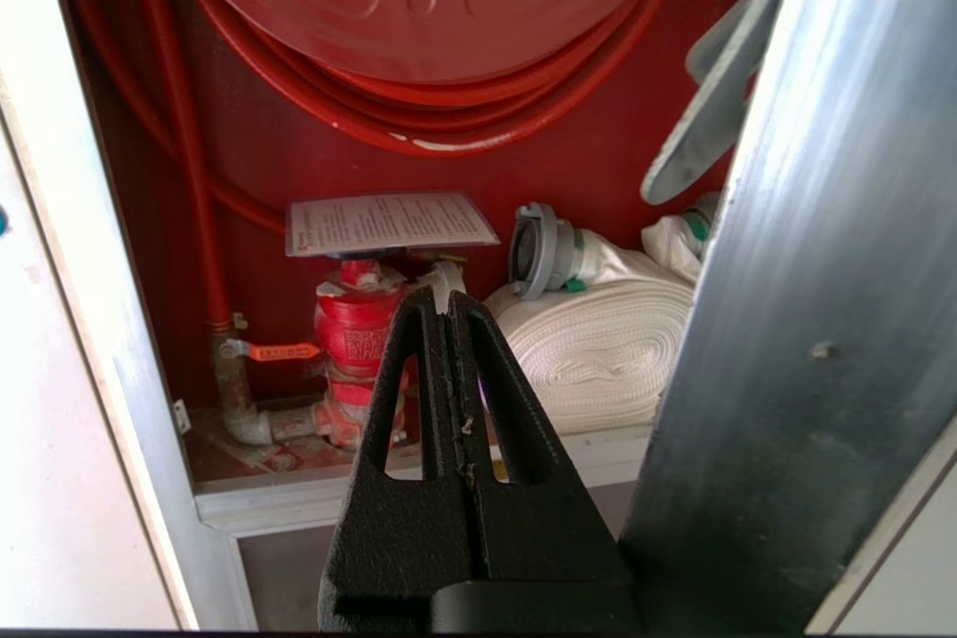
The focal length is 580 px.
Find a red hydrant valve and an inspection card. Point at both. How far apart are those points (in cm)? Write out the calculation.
Red hydrant valve: pixel (353, 331), depth ~ 61.1 cm
Inspection card: pixel (384, 222), depth ~ 58.7 cm
Difference across the image ~ 11.5 cm
Depth difference = 61.1 - 58.7 = 2.4 cm
Total distance = sqrt(difference across the image**2 + depth difference**2) = sqrt(11.5**2 + 2.4**2) = 11.7 cm
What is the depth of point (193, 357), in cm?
72.7
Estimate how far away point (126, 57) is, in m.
0.54
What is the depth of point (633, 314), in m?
0.66
